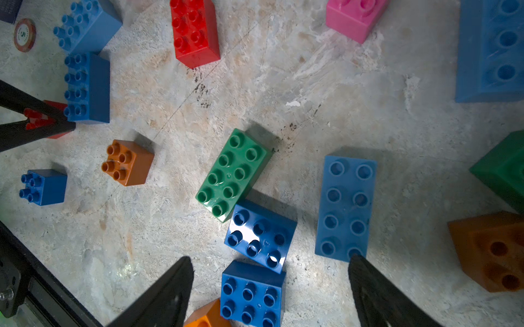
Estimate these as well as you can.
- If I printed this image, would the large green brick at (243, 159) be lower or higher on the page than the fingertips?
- The large green brick at (243, 159) is higher in the image.
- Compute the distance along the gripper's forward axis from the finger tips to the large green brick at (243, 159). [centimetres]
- The large green brick at (243, 159) lies ahead of the gripper tips, along the gripper axis, by 6.3 centimetres.
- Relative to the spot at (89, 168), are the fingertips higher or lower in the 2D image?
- The fingertips are lower in the 2D image.
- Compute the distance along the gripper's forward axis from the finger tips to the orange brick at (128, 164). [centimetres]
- The orange brick at (128, 164) lies ahead of the gripper tips, along the gripper axis, by 8.8 centimetres.
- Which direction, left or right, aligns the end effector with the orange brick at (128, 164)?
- In this image, the orange brick at (128, 164) sits on the gripper's left.
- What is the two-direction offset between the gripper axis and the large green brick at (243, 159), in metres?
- In the gripper's frame, pointing the fingers straight at the large green brick at (243, 159) calls for a shift of 0.018 metres to the left and 0.027 metres up.
